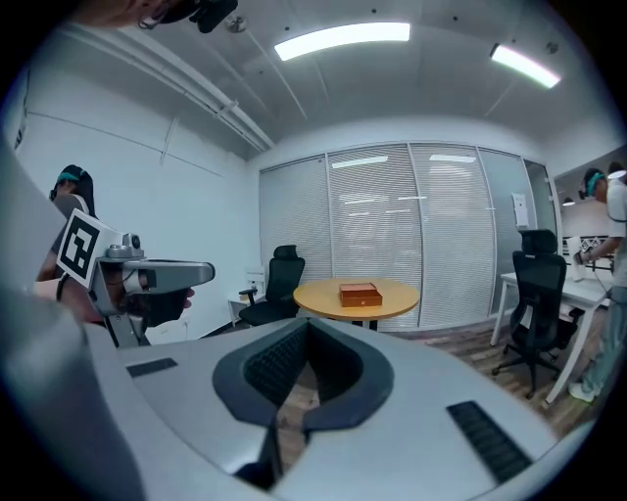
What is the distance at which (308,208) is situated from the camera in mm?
1924

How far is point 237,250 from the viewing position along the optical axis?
2.03 metres

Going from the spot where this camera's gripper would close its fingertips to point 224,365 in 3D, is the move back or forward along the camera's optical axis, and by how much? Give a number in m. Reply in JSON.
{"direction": "back", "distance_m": 0.061}

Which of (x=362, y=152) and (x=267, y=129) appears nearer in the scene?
(x=362, y=152)

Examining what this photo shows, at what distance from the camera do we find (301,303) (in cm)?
91.3

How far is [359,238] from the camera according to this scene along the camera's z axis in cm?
172.8

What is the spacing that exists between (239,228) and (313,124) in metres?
1.93

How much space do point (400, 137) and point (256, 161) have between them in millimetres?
2181

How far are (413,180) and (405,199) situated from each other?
271mm

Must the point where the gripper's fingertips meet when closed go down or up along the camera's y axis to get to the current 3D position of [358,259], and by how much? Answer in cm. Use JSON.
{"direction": "down", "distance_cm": 9.9}

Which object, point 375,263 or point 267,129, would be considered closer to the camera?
point 375,263

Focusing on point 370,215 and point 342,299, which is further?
point 370,215

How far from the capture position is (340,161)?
1771mm

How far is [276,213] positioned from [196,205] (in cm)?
105.2

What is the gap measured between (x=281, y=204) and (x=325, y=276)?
116.7cm

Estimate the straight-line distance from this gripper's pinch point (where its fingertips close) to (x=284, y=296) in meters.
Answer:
1.27

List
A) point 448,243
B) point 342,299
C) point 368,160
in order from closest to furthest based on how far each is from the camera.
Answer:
point 342,299
point 448,243
point 368,160

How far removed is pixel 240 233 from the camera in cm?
208.8

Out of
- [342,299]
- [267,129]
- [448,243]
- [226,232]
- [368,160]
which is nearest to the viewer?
[342,299]

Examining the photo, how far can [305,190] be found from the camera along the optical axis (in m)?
1.93

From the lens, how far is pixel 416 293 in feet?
3.04

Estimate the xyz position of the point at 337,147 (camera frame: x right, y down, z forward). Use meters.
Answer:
(0.321, -1.347, 1.762)

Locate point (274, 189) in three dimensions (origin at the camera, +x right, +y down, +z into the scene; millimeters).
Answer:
(-576, -859, 2077)

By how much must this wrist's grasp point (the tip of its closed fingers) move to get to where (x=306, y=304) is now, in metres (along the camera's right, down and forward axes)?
(-0.040, 0.309, 0.784)

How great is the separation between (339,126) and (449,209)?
1.81 m

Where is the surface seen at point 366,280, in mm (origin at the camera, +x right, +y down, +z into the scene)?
(541, 339, 1439)

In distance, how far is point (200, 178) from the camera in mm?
1450
